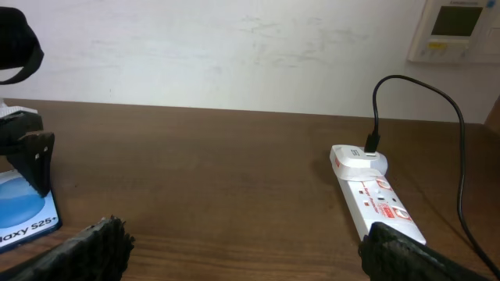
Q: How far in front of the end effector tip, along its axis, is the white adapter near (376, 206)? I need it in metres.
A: Around 0.18 m to go.
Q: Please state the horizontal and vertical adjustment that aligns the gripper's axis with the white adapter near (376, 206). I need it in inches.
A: To line the gripper up with the white adapter near (376, 206) in its own frame, it should move 6 in right and 5 in down.
